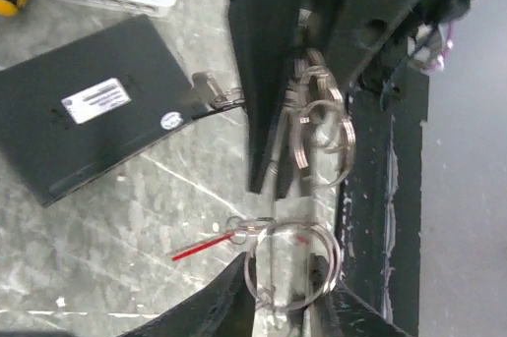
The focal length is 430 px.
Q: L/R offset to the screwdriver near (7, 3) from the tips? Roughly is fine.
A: That's 22 centimeters to the left.
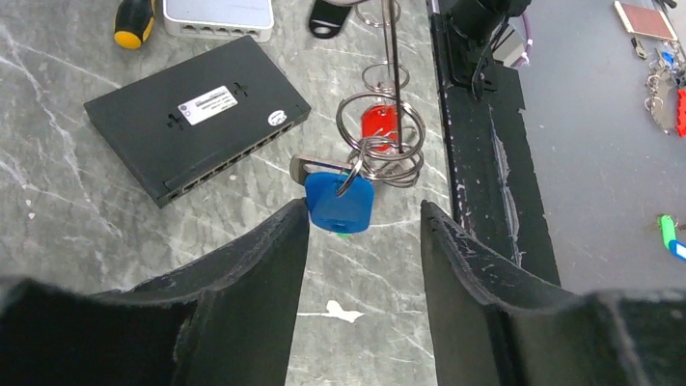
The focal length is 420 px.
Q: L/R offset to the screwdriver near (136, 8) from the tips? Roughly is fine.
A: That's 22 centimeters to the left.
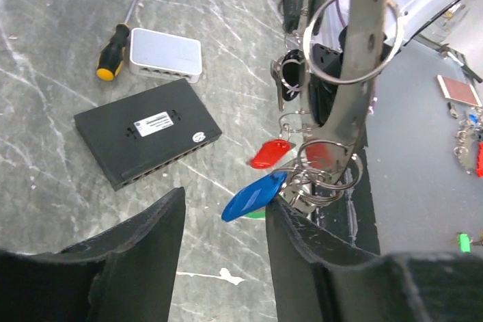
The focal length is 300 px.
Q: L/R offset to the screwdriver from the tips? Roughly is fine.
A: That's 16 centimeters to the left.
